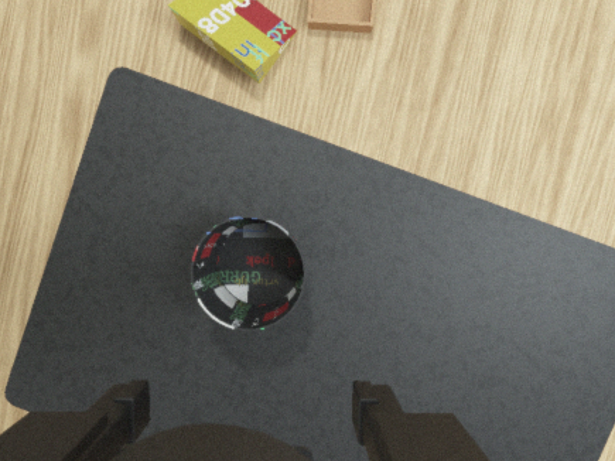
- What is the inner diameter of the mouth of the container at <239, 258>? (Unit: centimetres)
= 6.9
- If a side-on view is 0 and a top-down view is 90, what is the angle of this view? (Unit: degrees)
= 89
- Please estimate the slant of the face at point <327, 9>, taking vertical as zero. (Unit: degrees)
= 90
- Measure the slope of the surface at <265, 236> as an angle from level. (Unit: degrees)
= 0
